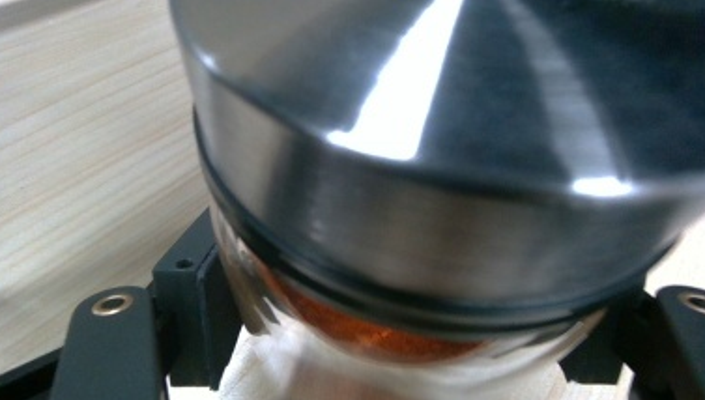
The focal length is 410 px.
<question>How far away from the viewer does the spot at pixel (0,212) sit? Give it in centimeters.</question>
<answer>12.7 cm</answer>
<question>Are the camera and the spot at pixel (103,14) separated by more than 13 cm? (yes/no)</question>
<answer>Yes</answer>
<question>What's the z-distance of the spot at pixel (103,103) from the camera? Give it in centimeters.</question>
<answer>16.1 cm</answer>
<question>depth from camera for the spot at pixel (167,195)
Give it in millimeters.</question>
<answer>136 mm</answer>
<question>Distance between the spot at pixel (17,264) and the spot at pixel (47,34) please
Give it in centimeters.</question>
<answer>13.0 cm</answer>
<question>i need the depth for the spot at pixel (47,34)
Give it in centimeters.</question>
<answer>18.7 cm</answer>
